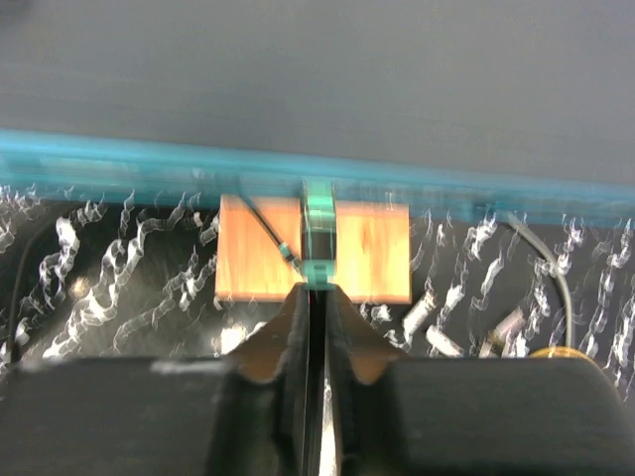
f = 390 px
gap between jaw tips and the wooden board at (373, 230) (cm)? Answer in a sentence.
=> The distance separating the wooden board at (373, 230) from the fingertips is 31.4 centimetres.
